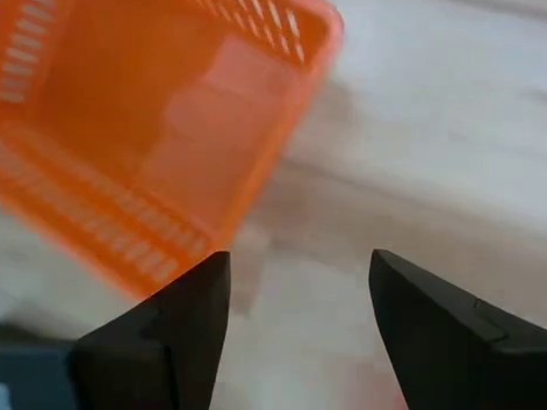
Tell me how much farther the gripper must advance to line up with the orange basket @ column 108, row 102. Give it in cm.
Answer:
10.5 centimeters
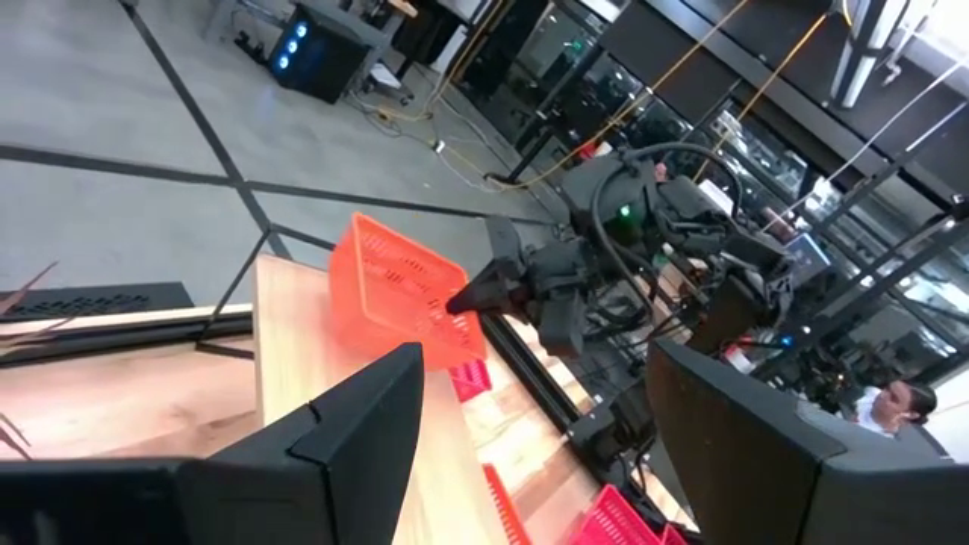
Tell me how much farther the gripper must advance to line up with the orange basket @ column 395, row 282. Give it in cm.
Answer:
39.9 centimeters
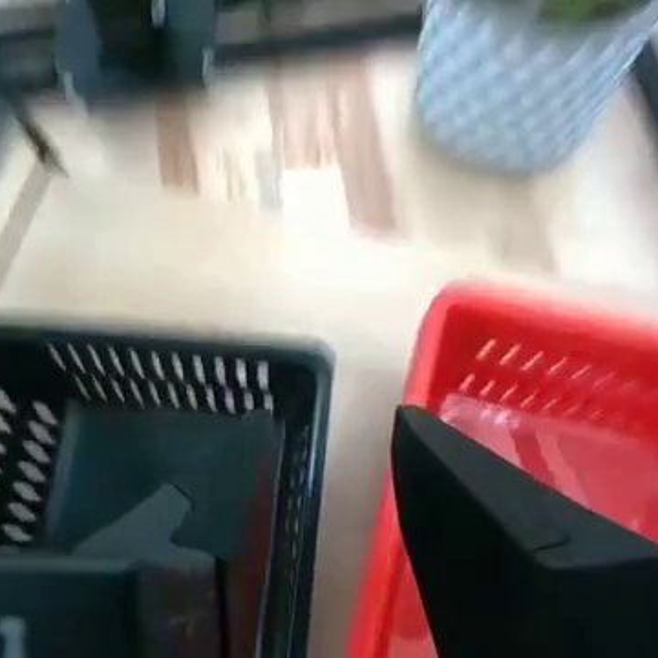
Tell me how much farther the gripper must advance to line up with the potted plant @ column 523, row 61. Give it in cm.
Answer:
26.6 centimeters
